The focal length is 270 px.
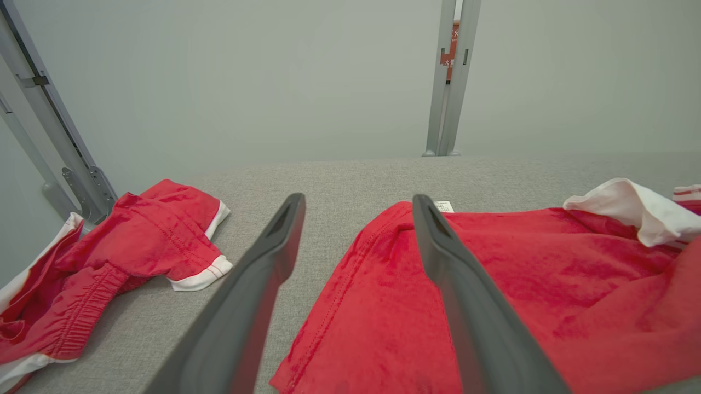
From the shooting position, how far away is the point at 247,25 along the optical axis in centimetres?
59.1

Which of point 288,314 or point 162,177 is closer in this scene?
point 288,314

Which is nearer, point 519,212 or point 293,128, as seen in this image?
point 519,212

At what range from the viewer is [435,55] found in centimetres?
62.2

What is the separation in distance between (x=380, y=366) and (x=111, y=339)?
20.8 centimetres

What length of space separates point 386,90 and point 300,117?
232mm

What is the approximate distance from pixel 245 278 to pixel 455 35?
0.700 m

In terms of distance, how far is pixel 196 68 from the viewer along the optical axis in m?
0.636

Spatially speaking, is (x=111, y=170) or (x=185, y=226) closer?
(x=185, y=226)

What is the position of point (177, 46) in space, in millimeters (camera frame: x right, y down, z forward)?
(-399, -332, 611)

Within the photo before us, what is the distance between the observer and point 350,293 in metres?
0.216

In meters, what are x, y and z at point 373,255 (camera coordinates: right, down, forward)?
(0.022, 0.059, 0.233)

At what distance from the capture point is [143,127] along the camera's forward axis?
712 mm

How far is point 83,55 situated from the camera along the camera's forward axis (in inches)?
24.15

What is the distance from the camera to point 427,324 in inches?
7.60

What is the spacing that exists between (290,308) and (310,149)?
57.6cm

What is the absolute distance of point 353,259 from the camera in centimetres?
23.0

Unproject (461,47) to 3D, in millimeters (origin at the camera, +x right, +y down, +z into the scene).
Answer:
(259, -323, 607)

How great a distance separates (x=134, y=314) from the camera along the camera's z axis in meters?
0.217

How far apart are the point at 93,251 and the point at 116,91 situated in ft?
2.050

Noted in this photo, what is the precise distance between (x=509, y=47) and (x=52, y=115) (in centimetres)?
115.5

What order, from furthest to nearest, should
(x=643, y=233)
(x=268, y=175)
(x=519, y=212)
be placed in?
(x=268, y=175)
(x=519, y=212)
(x=643, y=233)

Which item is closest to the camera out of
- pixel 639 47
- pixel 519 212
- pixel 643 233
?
pixel 643 233
